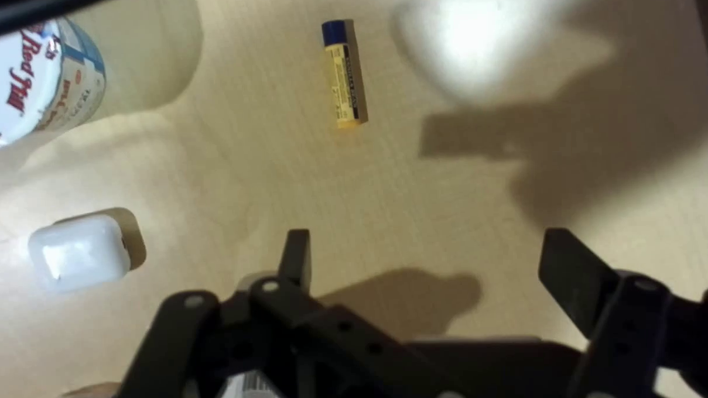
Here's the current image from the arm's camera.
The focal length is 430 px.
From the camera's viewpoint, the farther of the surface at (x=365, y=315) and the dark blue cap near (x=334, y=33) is the surface at (x=365, y=315).
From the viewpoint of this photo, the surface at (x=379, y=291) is 31.8 cm away.
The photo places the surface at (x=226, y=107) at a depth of 28.3 cm.
